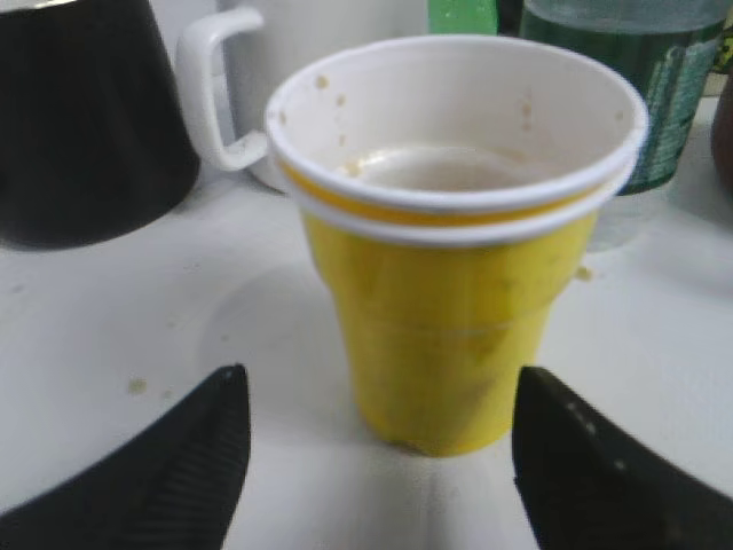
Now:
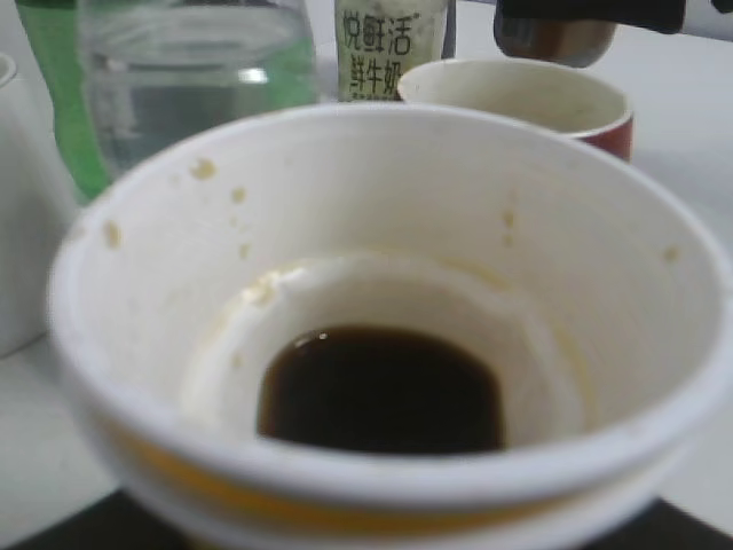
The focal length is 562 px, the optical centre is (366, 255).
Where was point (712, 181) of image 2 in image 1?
out of view
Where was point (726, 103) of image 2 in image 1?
out of view
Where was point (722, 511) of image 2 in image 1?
out of view
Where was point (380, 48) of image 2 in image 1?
out of view
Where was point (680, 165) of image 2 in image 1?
out of view
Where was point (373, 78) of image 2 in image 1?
out of view
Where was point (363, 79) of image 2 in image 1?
out of view
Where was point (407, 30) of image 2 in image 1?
out of view
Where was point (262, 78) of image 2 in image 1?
out of view
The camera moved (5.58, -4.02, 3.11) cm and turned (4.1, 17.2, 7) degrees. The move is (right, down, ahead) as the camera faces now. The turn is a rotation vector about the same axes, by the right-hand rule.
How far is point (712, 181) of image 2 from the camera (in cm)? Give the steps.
Same point in image 1: out of view, so can't triangulate
Estimated depth ≈ 30.7 cm
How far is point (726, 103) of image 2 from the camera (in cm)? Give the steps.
Same point in image 1: out of view, so can't triangulate
Estimated depth ≈ 40.0 cm
